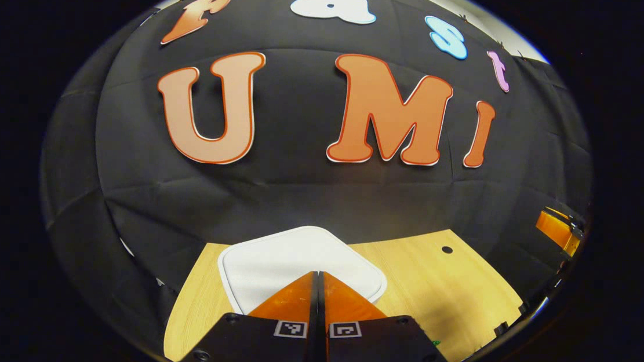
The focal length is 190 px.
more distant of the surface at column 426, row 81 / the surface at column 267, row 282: surface at column 426, row 81
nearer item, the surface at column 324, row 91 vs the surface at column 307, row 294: surface at column 307, row 294
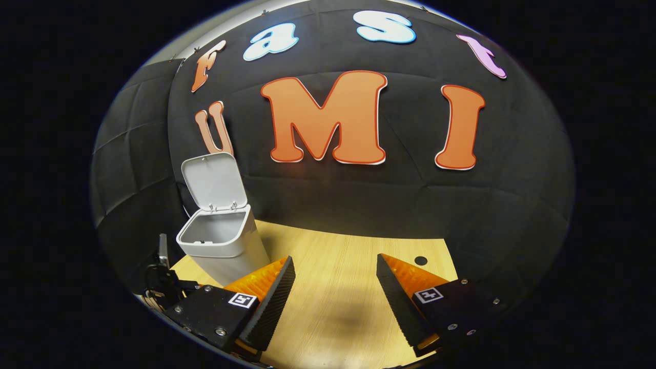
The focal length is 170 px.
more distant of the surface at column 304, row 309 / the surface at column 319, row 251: surface at column 319, row 251
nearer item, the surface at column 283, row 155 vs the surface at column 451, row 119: surface at column 451, row 119
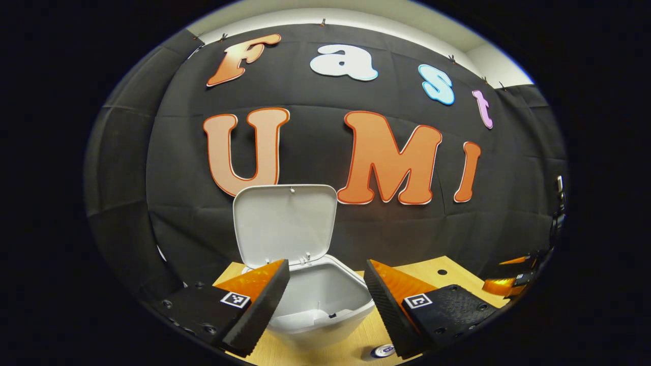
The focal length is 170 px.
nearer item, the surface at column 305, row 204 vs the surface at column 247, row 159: surface at column 305, row 204
